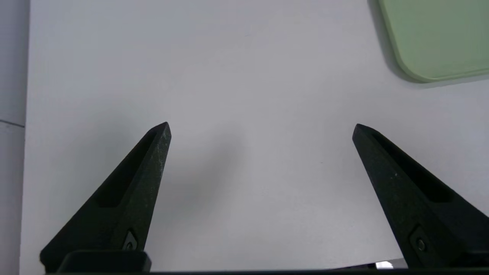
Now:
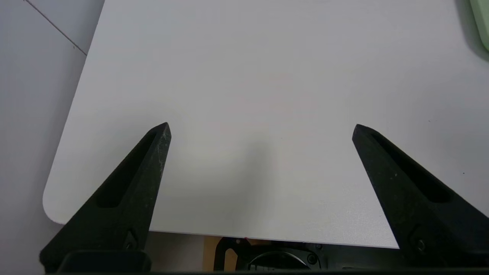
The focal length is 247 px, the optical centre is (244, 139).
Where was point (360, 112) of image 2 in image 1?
[300, 147]
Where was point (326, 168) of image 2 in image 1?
[277, 206]
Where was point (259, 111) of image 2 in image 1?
[210, 162]
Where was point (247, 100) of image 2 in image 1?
[196, 153]
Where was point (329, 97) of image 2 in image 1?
[271, 137]
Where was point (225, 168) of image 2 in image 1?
[188, 224]
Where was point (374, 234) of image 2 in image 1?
[324, 257]
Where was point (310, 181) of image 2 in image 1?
[265, 221]
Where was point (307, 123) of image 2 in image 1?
[255, 166]
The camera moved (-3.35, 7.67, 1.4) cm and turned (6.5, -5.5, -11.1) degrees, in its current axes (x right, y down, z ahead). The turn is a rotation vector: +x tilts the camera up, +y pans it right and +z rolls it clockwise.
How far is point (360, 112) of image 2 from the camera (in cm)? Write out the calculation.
In image 1: (300, 147)
Lens distortion: small
With the camera's turn undone = (300, 147) rotated by (-6.5, 5.5, 11.1) degrees = (321, 189)
Shift in y = 189 − 112 = 77 px
Pixels from centre = 189 − 139 = 50 px
Depth = (focal length × move down − pixels from centre × move ahead) ÷ shift = (247 × 7.67 − 50 × 1.4) ÷ 77 = (1894.49 − 70) ÷ 77 = 1824.49 ÷ 77 = 23.7 cm
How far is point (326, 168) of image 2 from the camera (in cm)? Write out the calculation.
In image 1: (277, 206)
Lens distortion: small
With the camera's turn undone = (277, 206) rotated by (-6.5, 5.5, 11.1) degrees = (286, 246)
Shift in y = 246 − 168 = 78 px
Pixels from centre = 246 − 139 = 107 px
Depth = (focal length × move down − pixels from centre × move ahead) ÷ shift = (247 × 7.67 − 107 × 1.4) ÷ 78 = (1894.49 − 149.8) ÷ 78 = 1744.69 ÷ 78 = 22.4 cm
